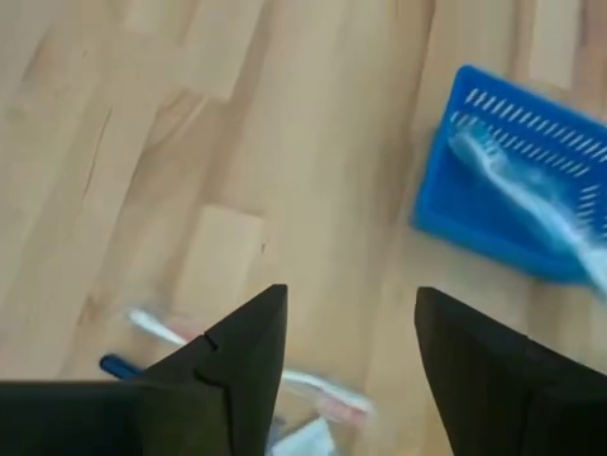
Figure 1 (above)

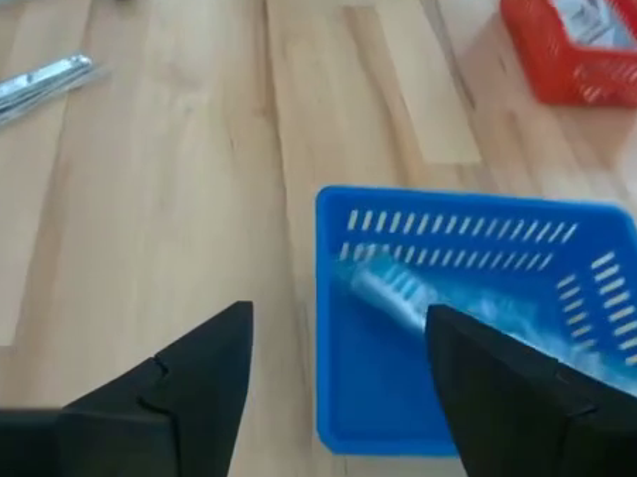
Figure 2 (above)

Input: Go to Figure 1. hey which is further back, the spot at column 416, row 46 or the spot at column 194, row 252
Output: the spot at column 416, row 46
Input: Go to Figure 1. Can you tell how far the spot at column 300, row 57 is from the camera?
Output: 31.9 centimeters
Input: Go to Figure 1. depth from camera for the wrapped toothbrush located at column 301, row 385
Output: 26.2 centimeters
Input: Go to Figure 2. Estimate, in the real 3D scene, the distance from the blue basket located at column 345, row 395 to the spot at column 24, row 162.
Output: 22.8 centimeters
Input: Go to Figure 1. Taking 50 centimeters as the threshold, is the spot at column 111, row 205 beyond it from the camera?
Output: no
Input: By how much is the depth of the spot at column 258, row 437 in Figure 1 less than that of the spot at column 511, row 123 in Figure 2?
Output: 25.8 centimeters
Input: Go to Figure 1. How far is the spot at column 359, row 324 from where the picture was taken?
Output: 27.7 centimeters
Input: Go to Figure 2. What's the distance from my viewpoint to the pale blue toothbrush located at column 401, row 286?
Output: 21.5 centimeters
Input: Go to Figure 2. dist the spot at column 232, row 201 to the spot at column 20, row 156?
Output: 13.1 centimeters
